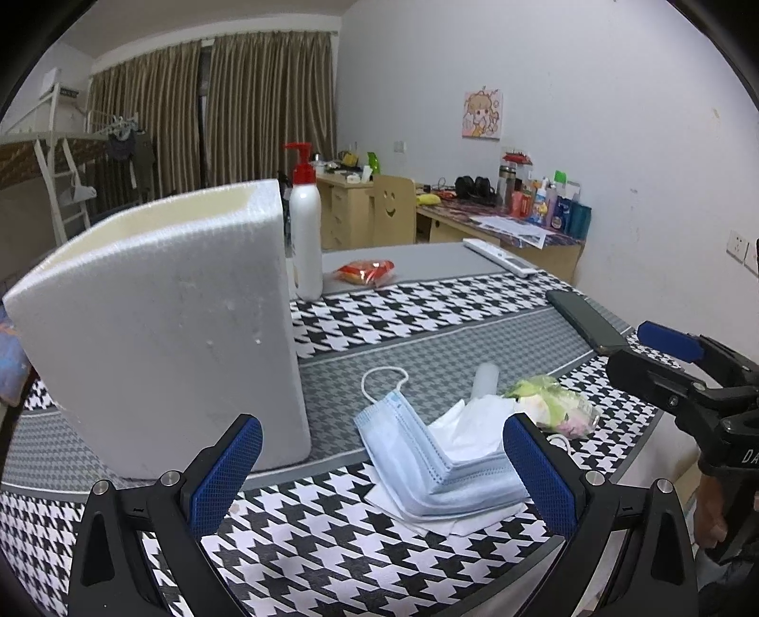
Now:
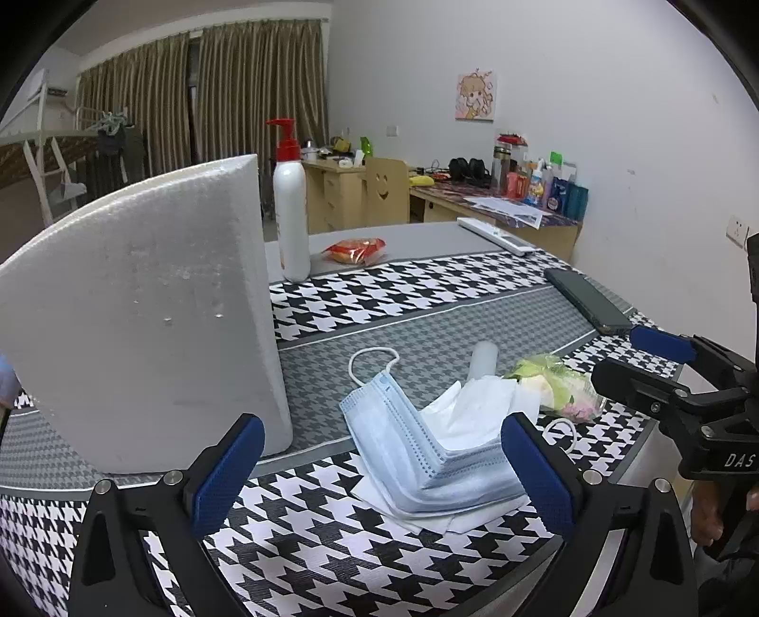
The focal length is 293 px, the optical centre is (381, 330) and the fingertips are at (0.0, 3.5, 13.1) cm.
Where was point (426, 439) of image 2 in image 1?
[434, 450]
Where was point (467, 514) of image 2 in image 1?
[469, 519]
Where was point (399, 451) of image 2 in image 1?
[409, 461]
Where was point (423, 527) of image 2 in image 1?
[429, 530]
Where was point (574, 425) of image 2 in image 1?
[568, 440]
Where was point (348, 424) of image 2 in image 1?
[362, 437]
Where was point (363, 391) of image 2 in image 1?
[376, 408]
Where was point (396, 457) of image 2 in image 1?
[406, 466]
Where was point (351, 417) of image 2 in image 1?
[365, 431]
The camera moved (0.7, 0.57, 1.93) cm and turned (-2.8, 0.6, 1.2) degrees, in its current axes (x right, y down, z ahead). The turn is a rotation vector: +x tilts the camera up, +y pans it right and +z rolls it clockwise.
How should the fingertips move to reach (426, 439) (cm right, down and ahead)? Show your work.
Same point in image 1: (434, 450)
Lens distortion: small
Without the rotation = (434, 450) rotated by (2.8, -0.6, -1.2) degrees = (432, 432)
Shift in y = 432 − 439 = -7 px, too small to triangulate
Depth ≈ 12.9 cm
Right of the camera ≈ 2.1 cm
Down from the camera ≈ 5.1 cm
From the fingertips = (right, down, depth) − fingertips = (2.1, 5.1, 12.9) − (0.0, 3.5, 13.1) = (2.1, 1.6, -0.2) cm
Between the fingers? maybe
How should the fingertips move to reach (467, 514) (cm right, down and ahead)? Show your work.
Same point in image 1: (469, 519)
Lens distortion: too large to triangulate
Depth ≈ 13.4 cm
Right of the camera ≈ 4.7 cm
Down from the camera ≈ 10.2 cm
From the fingertips = (right, down, depth) − fingertips = (4.7, 10.2, 13.4) − (0.0, 3.5, 13.1) = (4.7, 6.7, 0.3) cm
Between the fingers? no
